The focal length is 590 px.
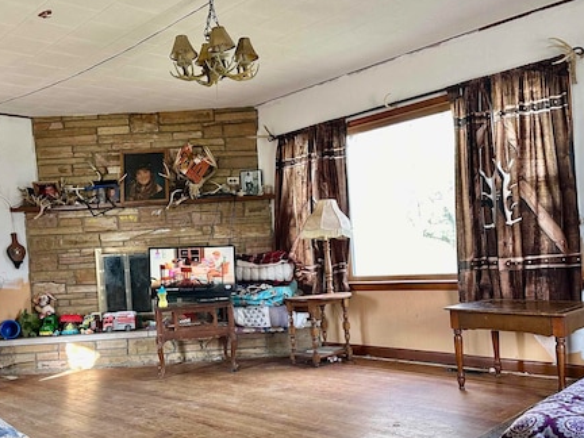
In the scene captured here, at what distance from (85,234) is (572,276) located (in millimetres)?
4353

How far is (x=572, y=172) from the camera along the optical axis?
3.97 metres

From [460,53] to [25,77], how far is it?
11.3 ft

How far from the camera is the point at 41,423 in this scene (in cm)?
353

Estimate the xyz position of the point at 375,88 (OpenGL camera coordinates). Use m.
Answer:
(0.70, 1.11, -5.14)

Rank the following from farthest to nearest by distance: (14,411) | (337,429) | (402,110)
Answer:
(402,110)
(14,411)
(337,429)

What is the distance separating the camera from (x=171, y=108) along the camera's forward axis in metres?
5.93

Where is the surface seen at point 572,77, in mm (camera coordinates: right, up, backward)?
(1828, 916, -4003)

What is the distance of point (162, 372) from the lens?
483cm

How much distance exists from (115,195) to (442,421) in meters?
3.92

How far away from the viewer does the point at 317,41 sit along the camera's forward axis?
4.47m

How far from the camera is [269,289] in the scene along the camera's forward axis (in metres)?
5.30

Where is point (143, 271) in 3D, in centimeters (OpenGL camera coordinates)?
(-150, -53, -584)

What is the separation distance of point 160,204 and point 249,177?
3.09 feet

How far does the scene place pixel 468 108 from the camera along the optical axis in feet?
14.7

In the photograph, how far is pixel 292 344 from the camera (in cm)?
507

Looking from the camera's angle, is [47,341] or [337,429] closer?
[337,429]

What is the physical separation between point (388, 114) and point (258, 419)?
281 cm

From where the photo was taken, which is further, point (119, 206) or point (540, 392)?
point (119, 206)

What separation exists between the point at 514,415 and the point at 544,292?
107 centimetres

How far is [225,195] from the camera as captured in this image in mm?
5850

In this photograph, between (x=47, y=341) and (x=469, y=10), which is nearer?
(x=469, y=10)

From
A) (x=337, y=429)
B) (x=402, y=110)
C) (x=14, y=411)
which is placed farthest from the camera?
(x=402, y=110)
